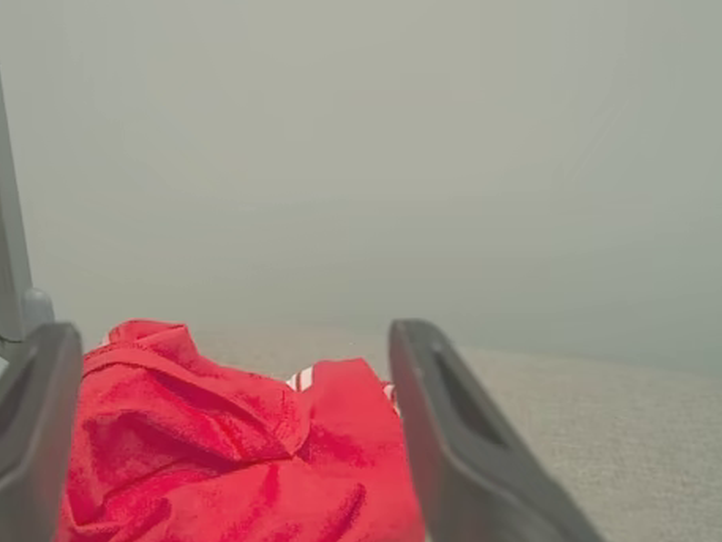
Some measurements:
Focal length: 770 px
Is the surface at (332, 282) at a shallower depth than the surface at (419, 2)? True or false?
false
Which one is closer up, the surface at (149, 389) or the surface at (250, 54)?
the surface at (149, 389)
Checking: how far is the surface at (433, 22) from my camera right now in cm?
about 72.6 centimetres
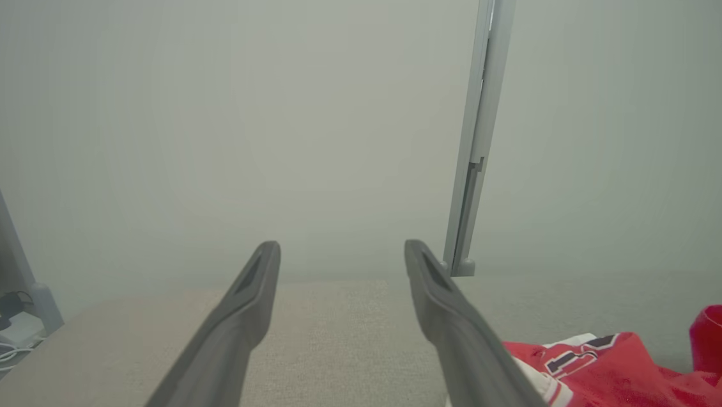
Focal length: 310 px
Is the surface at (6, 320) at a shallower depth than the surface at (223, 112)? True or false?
false
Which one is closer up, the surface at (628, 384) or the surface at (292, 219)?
the surface at (628, 384)
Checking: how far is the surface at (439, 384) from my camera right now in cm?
about 28.6 centimetres
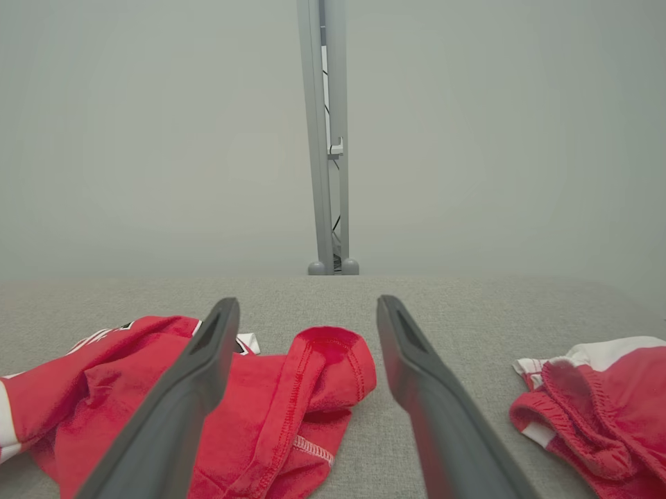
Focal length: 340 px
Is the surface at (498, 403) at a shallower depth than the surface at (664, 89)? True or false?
true
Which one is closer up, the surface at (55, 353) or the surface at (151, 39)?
the surface at (55, 353)
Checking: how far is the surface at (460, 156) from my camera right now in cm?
about 68.3 centimetres
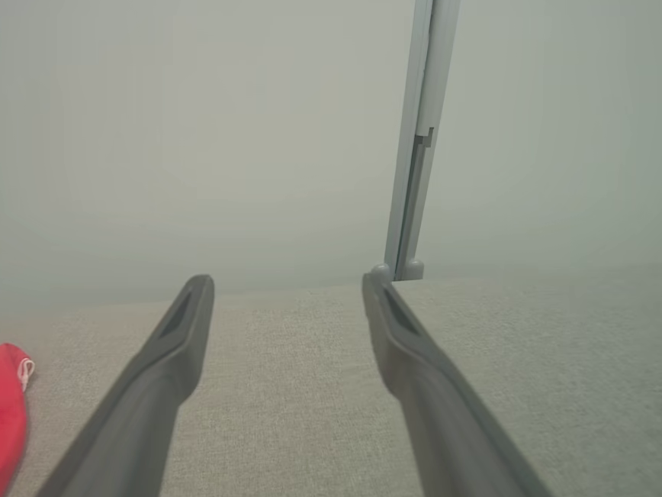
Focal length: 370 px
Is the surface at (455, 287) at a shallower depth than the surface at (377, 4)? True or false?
true
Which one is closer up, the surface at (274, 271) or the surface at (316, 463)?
the surface at (316, 463)
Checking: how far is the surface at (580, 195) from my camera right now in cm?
about 82.8 centimetres
